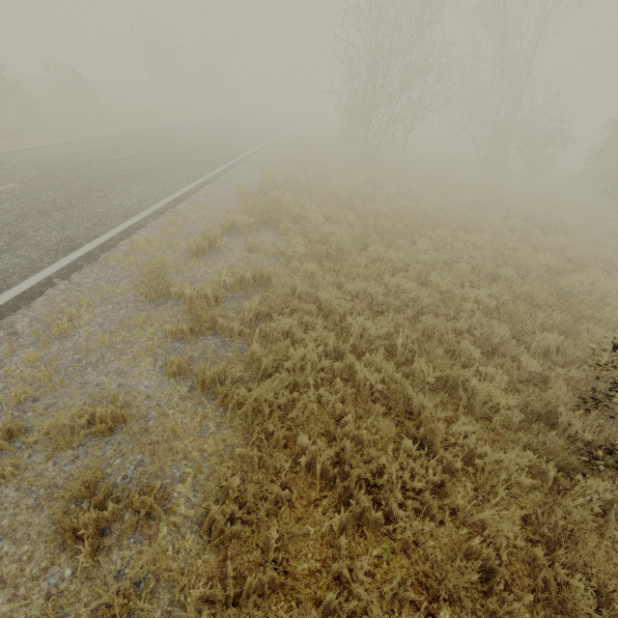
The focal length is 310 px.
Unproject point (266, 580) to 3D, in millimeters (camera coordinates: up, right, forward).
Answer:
(-2113, -334, 2402)

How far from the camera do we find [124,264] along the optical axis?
6.02 metres

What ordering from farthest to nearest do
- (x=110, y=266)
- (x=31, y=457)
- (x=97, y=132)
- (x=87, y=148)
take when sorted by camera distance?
(x=97, y=132) > (x=87, y=148) > (x=110, y=266) > (x=31, y=457)

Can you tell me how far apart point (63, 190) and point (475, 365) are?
10551 mm

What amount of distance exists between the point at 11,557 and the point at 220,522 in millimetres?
1586

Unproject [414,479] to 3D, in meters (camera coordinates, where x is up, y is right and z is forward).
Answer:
(-1.78, 1.11, 3.23)

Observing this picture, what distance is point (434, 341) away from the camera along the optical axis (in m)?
5.16

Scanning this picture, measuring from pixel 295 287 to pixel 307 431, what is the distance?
10.0ft

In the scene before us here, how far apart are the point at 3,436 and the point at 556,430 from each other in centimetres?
616

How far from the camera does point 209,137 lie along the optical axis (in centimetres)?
1836

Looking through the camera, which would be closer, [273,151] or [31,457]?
[31,457]

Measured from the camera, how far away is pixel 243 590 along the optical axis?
7.65ft

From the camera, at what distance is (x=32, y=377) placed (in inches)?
146

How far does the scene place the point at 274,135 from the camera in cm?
2355

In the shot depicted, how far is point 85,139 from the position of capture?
561 inches

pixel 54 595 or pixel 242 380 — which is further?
pixel 242 380

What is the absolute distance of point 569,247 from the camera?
31.6 feet

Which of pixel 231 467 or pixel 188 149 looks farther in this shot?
pixel 188 149

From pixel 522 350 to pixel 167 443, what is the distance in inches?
215

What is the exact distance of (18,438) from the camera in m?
3.14

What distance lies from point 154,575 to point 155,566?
0.18ft

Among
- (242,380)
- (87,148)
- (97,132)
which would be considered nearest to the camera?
(242,380)
